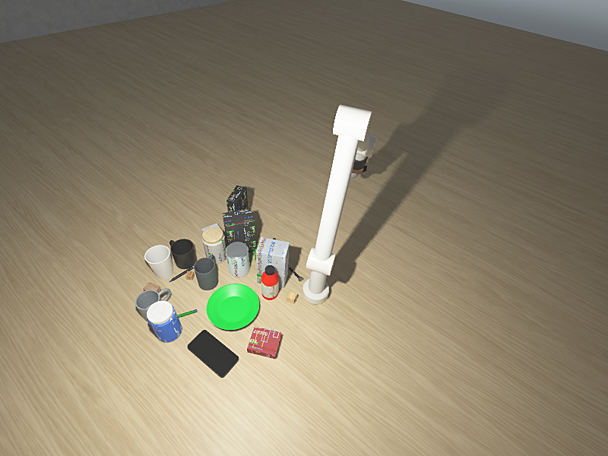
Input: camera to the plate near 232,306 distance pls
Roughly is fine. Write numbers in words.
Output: One thousand thirty-one millimetres.
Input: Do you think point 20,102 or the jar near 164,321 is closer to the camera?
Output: The jar near 164,321.
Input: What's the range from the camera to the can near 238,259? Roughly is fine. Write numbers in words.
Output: One thousand thirty-eight millimetres.
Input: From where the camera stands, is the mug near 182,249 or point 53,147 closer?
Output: The mug near 182,249.
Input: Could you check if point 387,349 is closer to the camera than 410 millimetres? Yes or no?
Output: No.
